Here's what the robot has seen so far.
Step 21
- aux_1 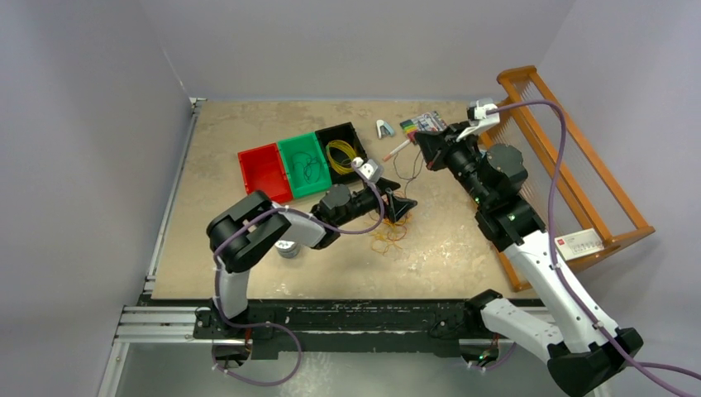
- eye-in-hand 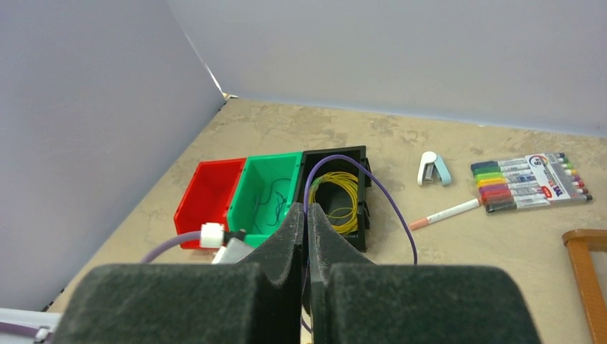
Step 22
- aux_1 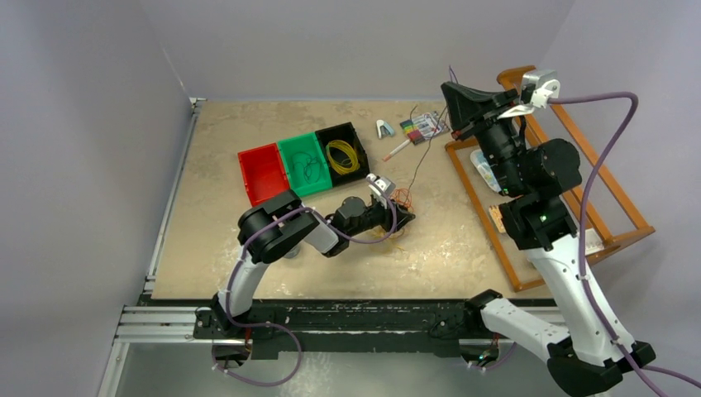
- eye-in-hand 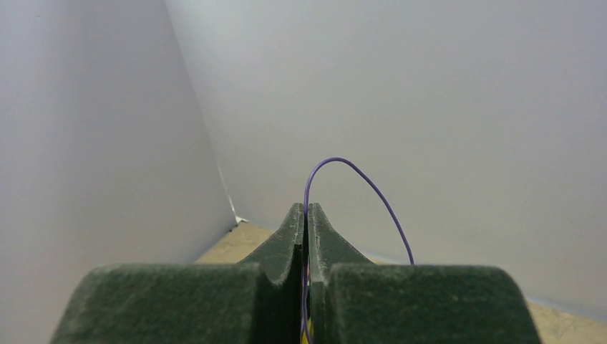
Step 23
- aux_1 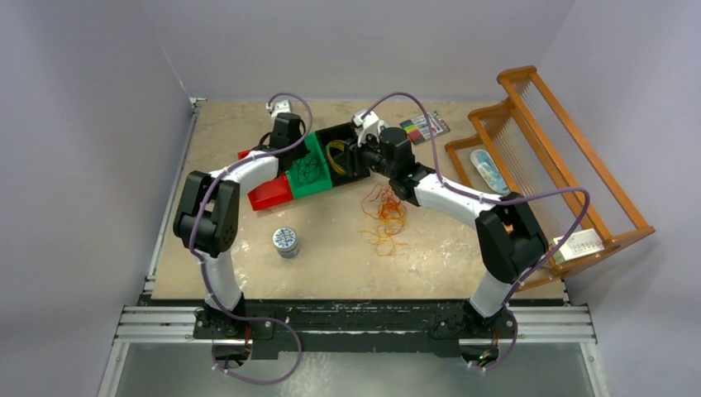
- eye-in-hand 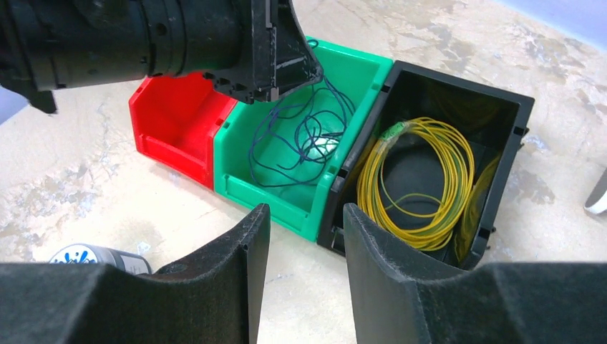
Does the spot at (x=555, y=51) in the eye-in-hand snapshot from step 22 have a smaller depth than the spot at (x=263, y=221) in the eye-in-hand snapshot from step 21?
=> Yep
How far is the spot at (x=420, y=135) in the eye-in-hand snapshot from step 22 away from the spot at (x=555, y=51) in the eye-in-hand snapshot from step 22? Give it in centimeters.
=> Roughly 23.7 centimetres
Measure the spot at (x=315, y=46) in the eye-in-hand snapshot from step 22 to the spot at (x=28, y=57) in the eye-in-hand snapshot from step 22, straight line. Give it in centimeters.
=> Roughly 56.0 centimetres
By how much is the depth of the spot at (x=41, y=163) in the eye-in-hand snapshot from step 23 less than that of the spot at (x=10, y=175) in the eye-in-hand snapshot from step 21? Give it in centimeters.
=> 17.1 centimetres
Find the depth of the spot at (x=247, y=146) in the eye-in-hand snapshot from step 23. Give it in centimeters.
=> Roughly 32.6 centimetres
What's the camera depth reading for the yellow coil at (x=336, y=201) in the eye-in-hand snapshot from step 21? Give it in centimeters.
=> Roughly 59.4 centimetres
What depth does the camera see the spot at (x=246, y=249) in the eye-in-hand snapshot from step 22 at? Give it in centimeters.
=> Roughly 96.1 centimetres
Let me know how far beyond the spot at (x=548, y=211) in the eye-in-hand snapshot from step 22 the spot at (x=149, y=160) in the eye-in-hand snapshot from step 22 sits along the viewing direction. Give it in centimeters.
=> Roughly 28.4 centimetres
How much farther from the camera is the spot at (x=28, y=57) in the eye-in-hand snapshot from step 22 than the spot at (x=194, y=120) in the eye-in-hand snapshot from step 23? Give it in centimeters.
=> 19.3 centimetres
